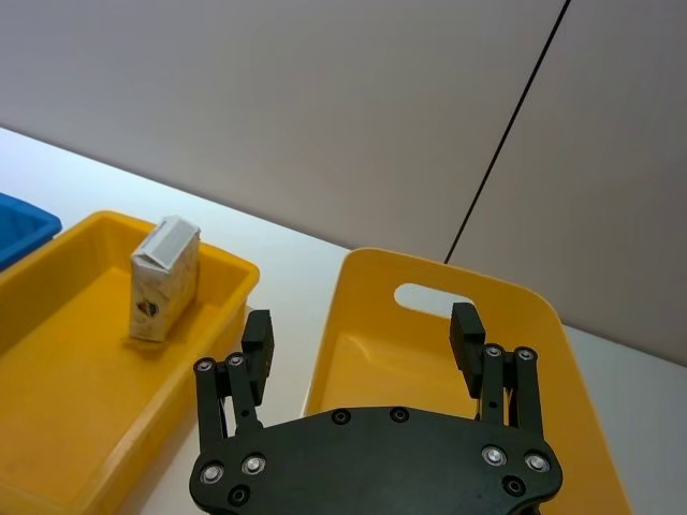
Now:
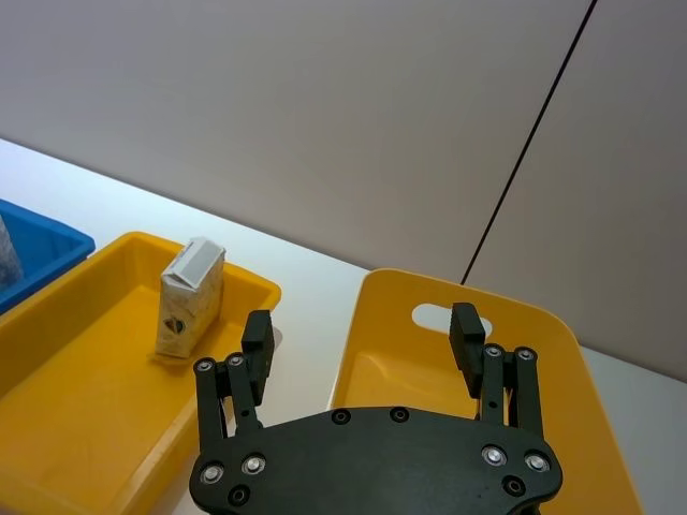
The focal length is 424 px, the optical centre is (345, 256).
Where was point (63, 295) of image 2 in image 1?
[26, 278]
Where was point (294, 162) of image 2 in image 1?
[273, 138]
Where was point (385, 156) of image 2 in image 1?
[367, 132]
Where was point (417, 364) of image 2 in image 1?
[399, 345]
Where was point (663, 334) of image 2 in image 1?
[643, 312]
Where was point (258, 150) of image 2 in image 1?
[235, 126]
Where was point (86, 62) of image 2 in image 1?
[46, 28]
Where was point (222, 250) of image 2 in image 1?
[197, 229]
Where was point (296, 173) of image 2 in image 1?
[275, 150]
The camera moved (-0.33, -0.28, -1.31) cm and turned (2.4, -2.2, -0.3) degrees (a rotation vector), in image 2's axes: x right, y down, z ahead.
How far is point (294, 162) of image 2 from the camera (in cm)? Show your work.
Match in image 1: (273, 138)
Lens distortion: small
Without the rotation = (273, 138) rotated by (-2.4, 2.2, 0.3) degrees = (291, 157)
Shift in y = 157 - 162 = -5 px, too small to triangulate
Estimated depth ≈ 54.7 cm
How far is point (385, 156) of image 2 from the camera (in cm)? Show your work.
Match in image 1: (367, 132)
Lens distortion: small
Without the rotation = (367, 132) rotated by (-2.4, 2.2, 0.3) degrees = (384, 151)
Shift in y = 151 - 156 = -5 px, too small to triangulate
Estimated depth ≈ 50.6 cm
